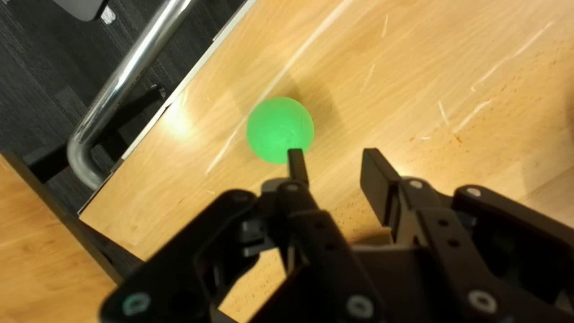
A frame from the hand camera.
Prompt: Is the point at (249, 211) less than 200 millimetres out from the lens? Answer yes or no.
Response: yes

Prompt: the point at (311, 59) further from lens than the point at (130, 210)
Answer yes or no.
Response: no

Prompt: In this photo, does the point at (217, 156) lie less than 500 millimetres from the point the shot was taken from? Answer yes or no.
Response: yes

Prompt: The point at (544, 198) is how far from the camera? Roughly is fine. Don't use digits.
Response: three hundred fifty millimetres

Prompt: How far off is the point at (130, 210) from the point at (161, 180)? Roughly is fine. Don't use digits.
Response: sixty-one millimetres

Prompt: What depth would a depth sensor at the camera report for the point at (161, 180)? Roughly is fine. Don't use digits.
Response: three hundred sixty-eight millimetres

